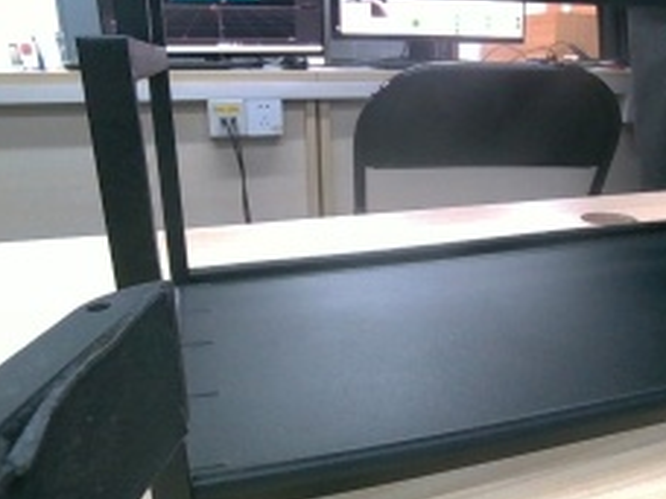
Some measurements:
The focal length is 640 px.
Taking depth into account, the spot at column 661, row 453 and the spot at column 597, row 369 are 0.057 metres apart.
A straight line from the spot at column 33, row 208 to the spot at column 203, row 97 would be 0.449 metres long.
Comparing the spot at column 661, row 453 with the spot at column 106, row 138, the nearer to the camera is the spot at column 106, row 138.
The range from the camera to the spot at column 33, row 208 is 1.511 metres.
